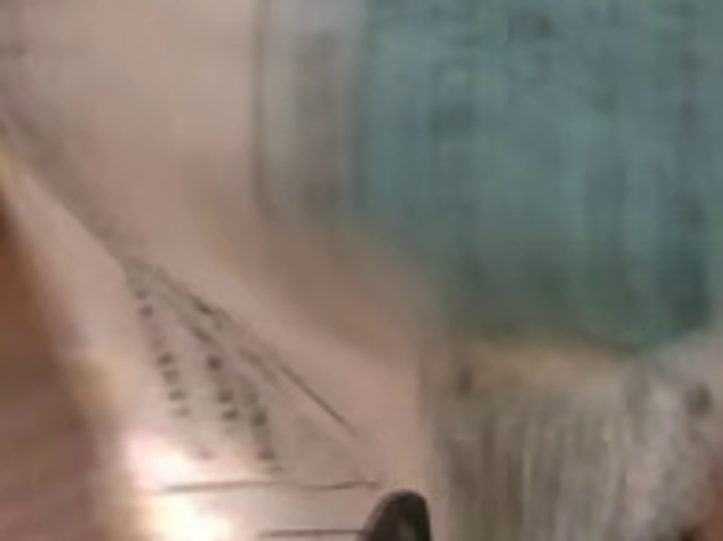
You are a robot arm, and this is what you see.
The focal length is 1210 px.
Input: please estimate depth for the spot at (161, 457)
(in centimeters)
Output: 16.7 cm
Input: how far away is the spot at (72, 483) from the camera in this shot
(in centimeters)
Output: 16.4 cm
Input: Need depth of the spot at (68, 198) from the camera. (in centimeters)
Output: 15.9 cm
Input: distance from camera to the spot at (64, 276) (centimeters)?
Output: 16.1 cm
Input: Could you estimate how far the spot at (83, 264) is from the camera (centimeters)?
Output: 16.1 cm
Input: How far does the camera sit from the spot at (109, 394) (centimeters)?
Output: 16.5 cm
